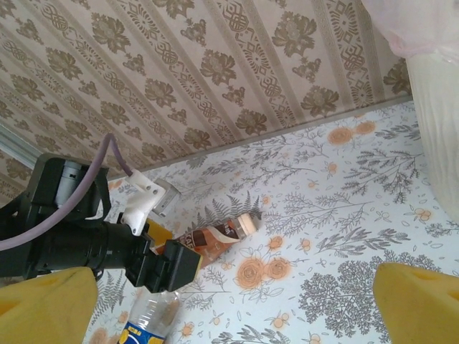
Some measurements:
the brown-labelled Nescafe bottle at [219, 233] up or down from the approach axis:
down
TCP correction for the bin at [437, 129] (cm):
right by 17 / up by 1
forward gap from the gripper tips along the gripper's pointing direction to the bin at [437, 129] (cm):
14
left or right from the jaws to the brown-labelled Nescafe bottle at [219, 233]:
left
